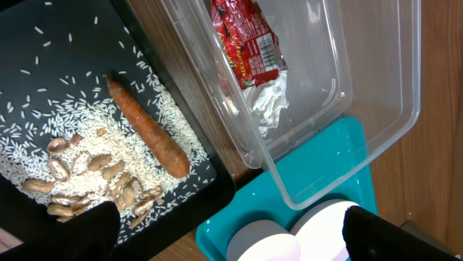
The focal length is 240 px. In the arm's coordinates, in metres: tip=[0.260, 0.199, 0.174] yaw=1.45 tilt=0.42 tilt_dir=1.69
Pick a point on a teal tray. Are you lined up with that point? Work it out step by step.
Teal tray: at (257, 204)
Going straight down, the gripper lands at: (164, 107)
Error right in the picture ≈ 0.122 m
Error up in the picture ≈ -0.162 m
Picture right, in the arm's axes = (cos(yaw), sin(yaw)) = (cos(1.45), sin(1.45)) = (0.121, 0.993)
Picture up, in the arm's axes = (-sin(yaw), cos(yaw)) = (-0.993, 0.121)
Move = error right × picture right + error up × picture up = 0.122 × (0.121, 0.993) + (-0.162) × (-0.993, 0.121) = (0.176, 0.102) m
New position = tip + move = (0.260, 0.199) + (0.176, 0.102) = (0.436, 0.301) m
Distance to move = √(0.176² + 0.102²) = 0.203 m
Lined up (within 0.02 m)? 0.203 ≥ 0.02, so no
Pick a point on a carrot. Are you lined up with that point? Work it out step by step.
Carrot: at (166, 149)
Going straight down, the gripper lands at: (164, 107)
Error right in the picture ≈ -0.004 m
Error up in the picture ≈ -0.039 m
Picture right, in the arm's axes = (cos(yaw), sin(yaw)) = (cos(1.45), sin(1.45)) = (0.121, 0.993)
Picture up, in the arm's axes = (-sin(yaw), cos(yaw)) = (-0.993, 0.121)
Move = error right × picture right + error up × picture up = -0.004 × (0.121, 0.993) + (-0.039) × (-0.993, 0.121) = (0.038, -0.009) m
New position = tip + move = (0.260, 0.199) + (0.038, -0.009) = (0.298, 0.190) m
Distance to move = √(0.038² + (-0.009)²) = 0.039 m
Lined up (within 0.02 m)? 0.039 ≥ 0.02, so no
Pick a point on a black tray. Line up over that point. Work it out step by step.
Black tray: at (26, 221)
Going straight down, the gripper lands at: (164, 107)
Error right in the picture ≈ -0.142 m
Error up in the picture ≈ -0.098 m
Picture right, in the arm's axes = (cos(yaw), sin(yaw)) = (cos(1.45), sin(1.45)) = (0.121, 0.993)
Picture up, in the arm's axes = (-sin(yaw), cos(yaw)) = (-0.993, 0.121)
Move = error right × picture right + error up × picture up = -0.142 × (0.121, 0.993) + (-0.098) × (-0.993, 0.121) = (0.080, -0.153) m
New position = tip + move = (0.260, 0.199) + (0.080, -0.153) = (0.340, 0.046) m
Distance to move = √(0.080² + (-0.153)²) = 0.173 m
Lined up before moving (within 0.02 m)? 0.173 ≥ 0.02, so no
